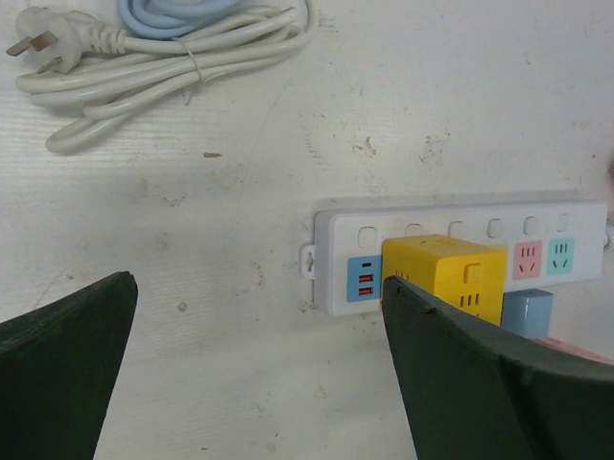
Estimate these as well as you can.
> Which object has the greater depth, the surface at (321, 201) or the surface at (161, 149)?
The surface at (321, 201) is further away.
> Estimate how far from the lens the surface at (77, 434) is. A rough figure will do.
Close to 10 cm.
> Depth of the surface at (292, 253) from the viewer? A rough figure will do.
Estimated at 32 cm.
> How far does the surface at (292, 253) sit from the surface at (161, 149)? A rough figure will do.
roughly 12 cm
